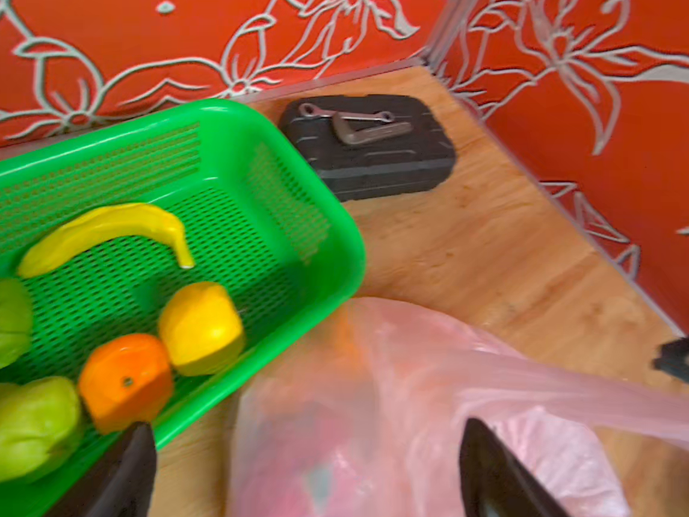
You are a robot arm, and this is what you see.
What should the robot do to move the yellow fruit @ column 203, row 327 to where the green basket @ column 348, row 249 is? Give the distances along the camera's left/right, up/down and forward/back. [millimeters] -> Right: 130 mm; up: 56 mm; forward: 68 mm.
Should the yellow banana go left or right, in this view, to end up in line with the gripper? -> Right.
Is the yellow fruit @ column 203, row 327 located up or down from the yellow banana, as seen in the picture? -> Down.
